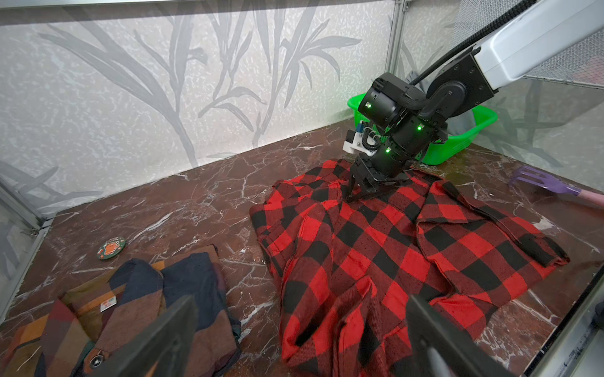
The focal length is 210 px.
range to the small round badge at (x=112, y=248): 16.6 in.
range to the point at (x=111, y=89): 19.7 in.
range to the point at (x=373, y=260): 13.9 in.
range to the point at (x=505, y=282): 11.7 in.
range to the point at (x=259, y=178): 22.9 in.
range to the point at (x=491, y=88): 10.1 in.
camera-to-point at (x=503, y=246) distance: 12.6 in.
